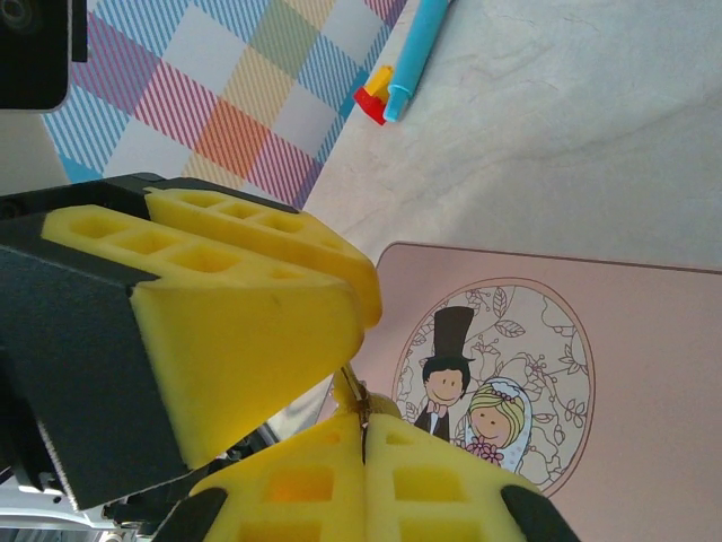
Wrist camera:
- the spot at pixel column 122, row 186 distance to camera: 11.3 centimetres
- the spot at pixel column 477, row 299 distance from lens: 24.4 centimetres
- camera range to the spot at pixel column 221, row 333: 7.2 centimetres
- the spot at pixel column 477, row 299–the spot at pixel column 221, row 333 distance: 19.4 centimetres
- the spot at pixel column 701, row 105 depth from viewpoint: 27.8 centimetres
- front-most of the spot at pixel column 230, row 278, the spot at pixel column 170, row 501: the spot at pixel column 230, row 278
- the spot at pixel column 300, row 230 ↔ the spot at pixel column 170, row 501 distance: 34.2 centimetres
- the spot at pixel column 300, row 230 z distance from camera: 11.0 centimetres
